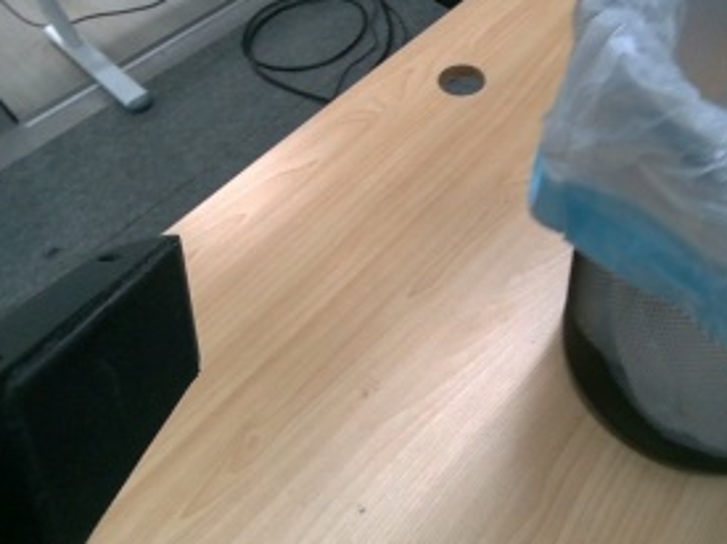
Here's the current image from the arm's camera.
- farther item, the spot at <220, 291> vs the spot at <625, 38>: the spot at <220, 291>
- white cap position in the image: no white cap visible
- bag in frame: true
- the spot at <204, 262> depth from viewpoint: 19.9 inches
